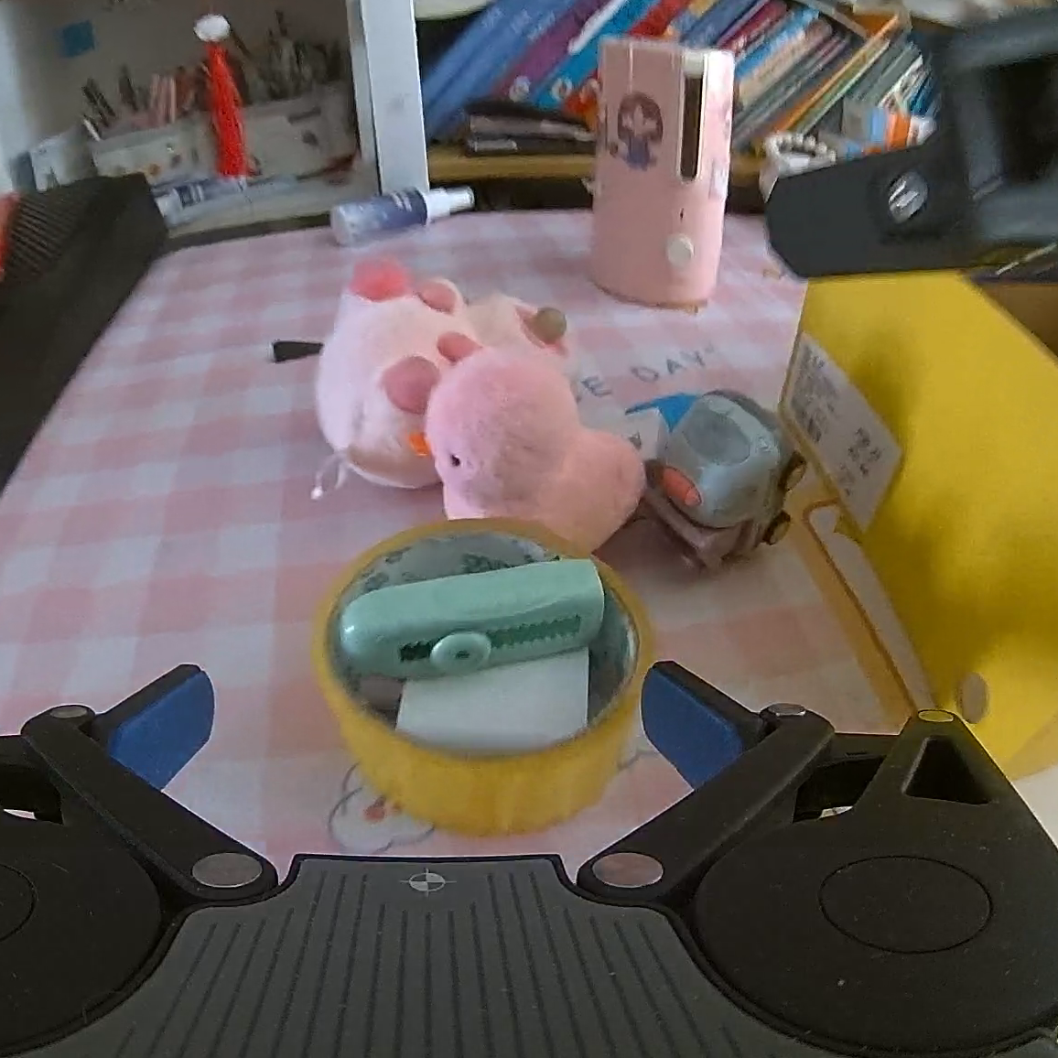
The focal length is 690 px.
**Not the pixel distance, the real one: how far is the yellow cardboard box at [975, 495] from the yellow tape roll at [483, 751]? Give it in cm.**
17.2 cm

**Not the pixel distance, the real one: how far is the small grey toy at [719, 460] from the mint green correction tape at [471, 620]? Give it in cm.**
9.7 cm

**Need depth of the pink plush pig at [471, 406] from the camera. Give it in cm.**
19.8 cm

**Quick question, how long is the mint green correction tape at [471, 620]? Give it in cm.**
7.3 cm

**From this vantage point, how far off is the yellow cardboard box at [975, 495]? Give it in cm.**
16.6 cm

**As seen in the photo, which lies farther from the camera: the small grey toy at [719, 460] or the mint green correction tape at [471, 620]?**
the small grey toy

